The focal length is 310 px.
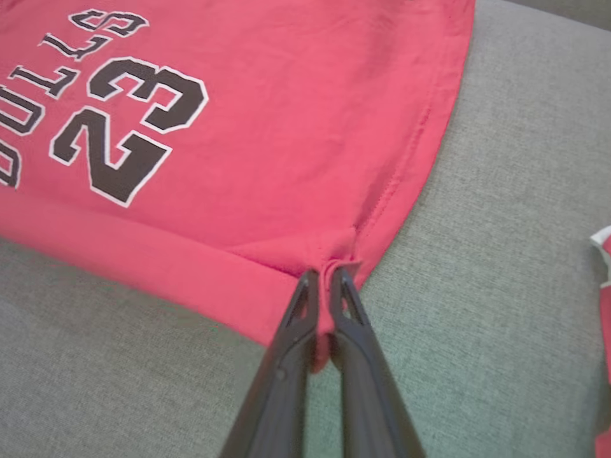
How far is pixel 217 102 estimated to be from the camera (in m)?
0.195

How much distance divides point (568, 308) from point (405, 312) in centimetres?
7.9

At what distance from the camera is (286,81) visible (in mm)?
198

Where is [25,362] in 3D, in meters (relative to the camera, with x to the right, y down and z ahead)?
(-0.148, 0.070, 0.162)

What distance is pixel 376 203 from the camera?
0.534 ft

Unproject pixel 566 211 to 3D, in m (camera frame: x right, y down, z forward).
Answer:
(0.138, -0.010, 0.157)

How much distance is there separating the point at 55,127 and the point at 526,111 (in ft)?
0.950

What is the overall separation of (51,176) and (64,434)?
0.142 meters

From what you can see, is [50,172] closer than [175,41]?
Yes

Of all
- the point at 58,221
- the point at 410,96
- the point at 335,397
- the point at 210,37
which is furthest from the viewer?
the point at 210,37

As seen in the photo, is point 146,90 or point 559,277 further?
point 146,90

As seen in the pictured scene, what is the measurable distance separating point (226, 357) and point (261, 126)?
0.419 ft

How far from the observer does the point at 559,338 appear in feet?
0.445

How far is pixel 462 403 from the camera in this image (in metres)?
0.131

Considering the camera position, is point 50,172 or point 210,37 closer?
point 50,172

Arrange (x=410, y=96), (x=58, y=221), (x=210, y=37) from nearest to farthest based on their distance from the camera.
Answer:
(x=58, y=221)
(x=410, y=96)
(x=210, y=37)

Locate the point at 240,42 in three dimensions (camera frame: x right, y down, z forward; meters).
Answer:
(-0.042, -0.122, 0.216)

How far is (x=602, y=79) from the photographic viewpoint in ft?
0.643

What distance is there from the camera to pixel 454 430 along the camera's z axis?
12.8 centimetres

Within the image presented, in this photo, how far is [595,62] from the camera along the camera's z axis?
0.204 meters

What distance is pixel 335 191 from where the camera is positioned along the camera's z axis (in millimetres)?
167

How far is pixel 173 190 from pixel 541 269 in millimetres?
196

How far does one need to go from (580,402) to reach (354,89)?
0.650 ft
